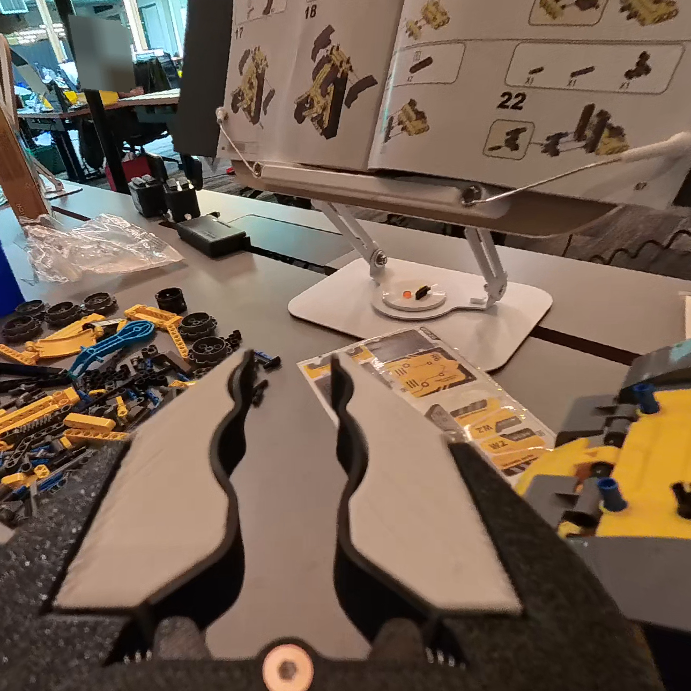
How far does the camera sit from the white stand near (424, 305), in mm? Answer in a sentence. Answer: From the look of it, the white stand near (424, 305) is 434 millimetres from the camera.
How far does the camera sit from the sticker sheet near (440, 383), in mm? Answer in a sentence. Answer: From the look of it, the sticker sheet near (440, 383) is 347 millimetres from the camera.
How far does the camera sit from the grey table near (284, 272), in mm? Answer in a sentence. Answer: From the look of it, the grey table near (284, 272) is 547 millimetres from the camera.
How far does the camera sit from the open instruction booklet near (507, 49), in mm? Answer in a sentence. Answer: From the look of it, the open instruction booklet near (507, 49) is 257 millimetres from the camera.
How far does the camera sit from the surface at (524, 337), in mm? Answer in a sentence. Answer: From the look of it, the surface at (524, 337) is 396 millimetres from the camera.
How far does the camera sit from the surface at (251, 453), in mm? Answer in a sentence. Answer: From the look of it, the surface at (251, 453) is 291 millimetres from the camera.
